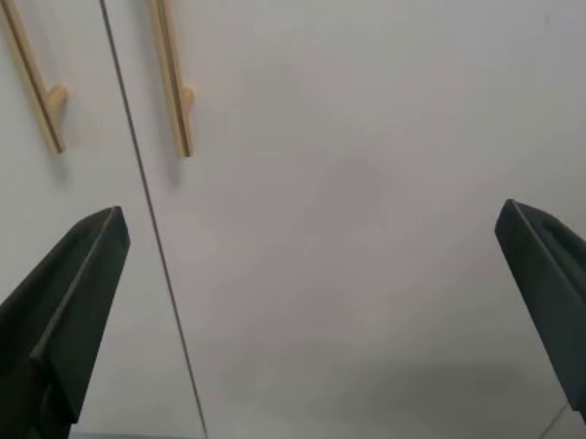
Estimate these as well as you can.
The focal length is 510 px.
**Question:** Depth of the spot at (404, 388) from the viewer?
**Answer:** The camera is 0.535 m from the spot at (404, 388).

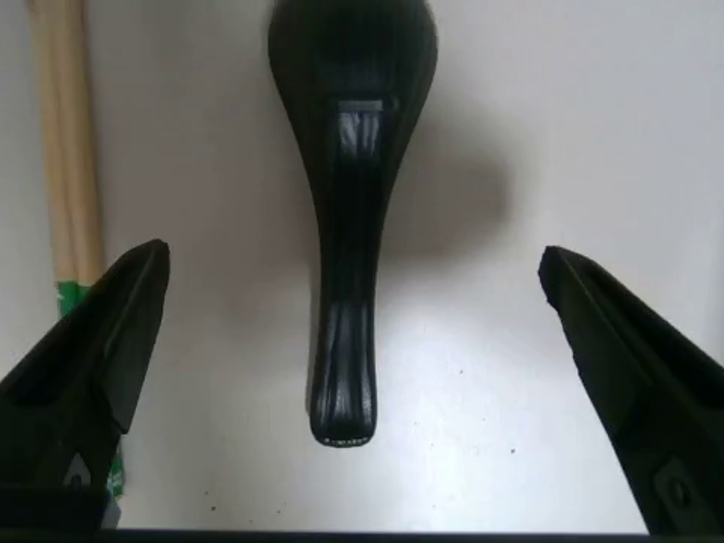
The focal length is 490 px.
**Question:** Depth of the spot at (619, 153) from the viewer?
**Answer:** The camera is 0.172 m from the spot at (619, 153).

